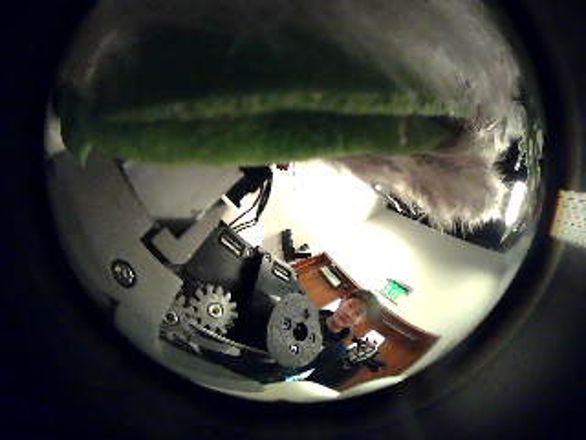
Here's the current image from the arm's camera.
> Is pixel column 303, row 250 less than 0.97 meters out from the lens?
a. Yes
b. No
b
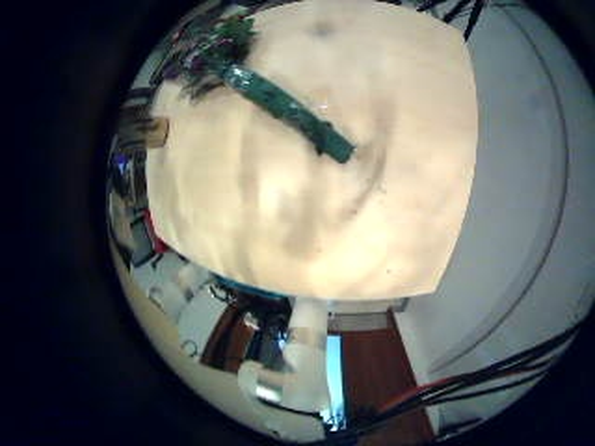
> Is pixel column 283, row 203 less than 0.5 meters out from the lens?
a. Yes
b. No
a
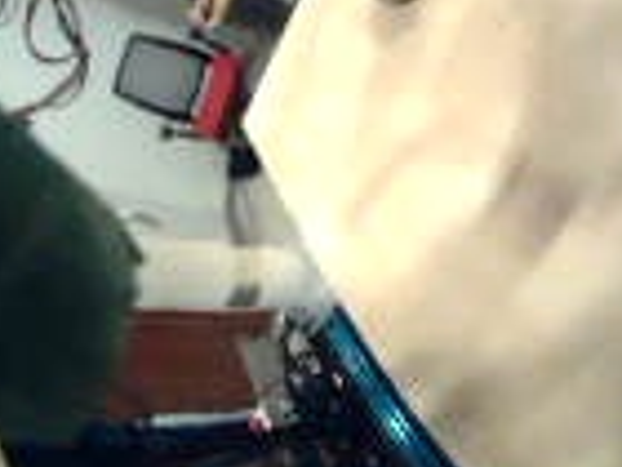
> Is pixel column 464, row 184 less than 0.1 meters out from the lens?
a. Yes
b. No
b
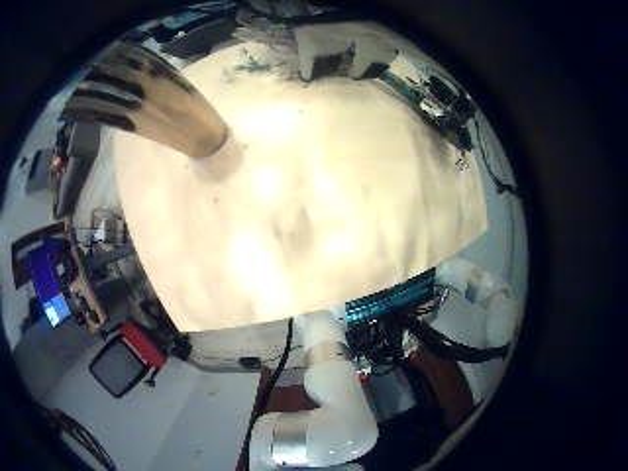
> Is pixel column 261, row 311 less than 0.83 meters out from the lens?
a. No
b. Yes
b
